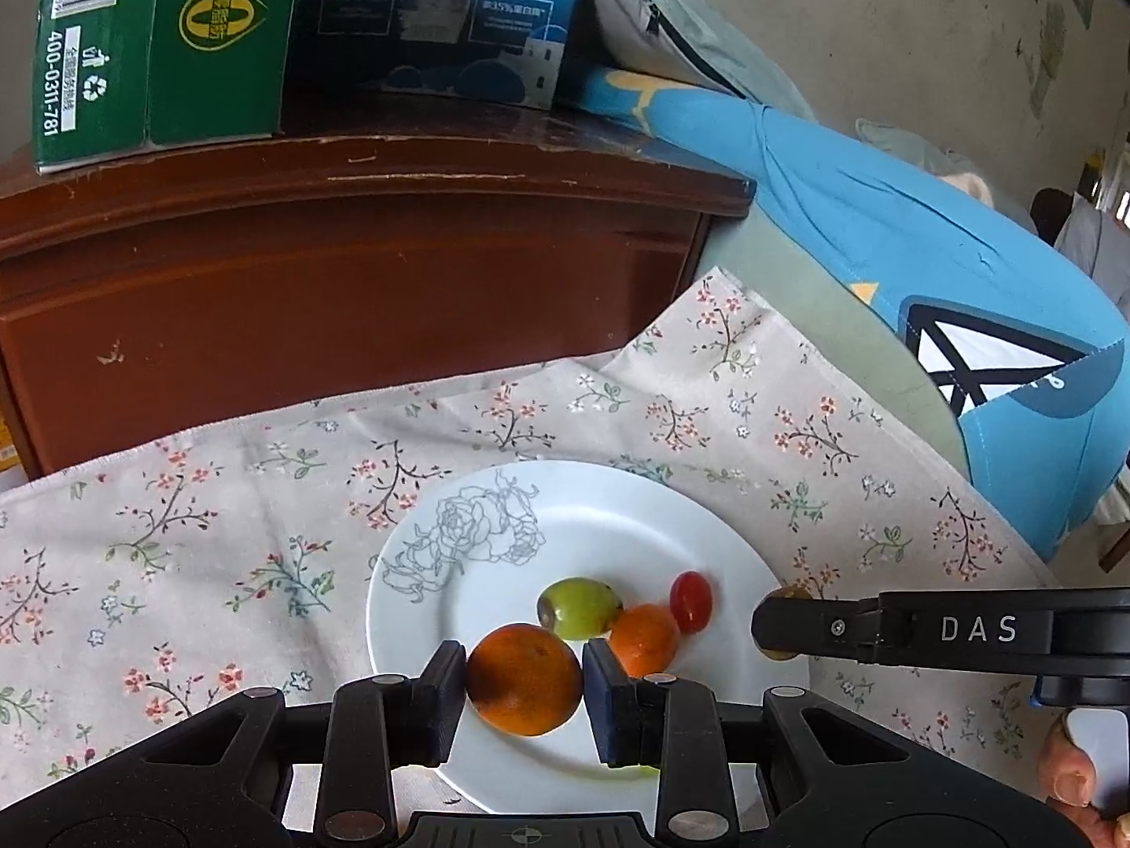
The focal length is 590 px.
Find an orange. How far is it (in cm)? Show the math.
Pixel: (524, 681)
Edge pixels: (498, 629), (549, 731)
Apparent size = √((549 - 498)² + (731 - 629)²) = 114 px
True size ≈ 3.0 cm
Depth = focal length · true size / apparent size = 590 · 3.0 / 114 = 15.5 cm
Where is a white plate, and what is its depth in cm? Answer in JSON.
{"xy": [468, 564], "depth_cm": 27.2}
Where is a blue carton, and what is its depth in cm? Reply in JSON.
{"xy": [485, 35], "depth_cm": 37.0}
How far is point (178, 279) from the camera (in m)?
0.226
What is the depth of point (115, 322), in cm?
22.1
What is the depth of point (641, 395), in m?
0.395
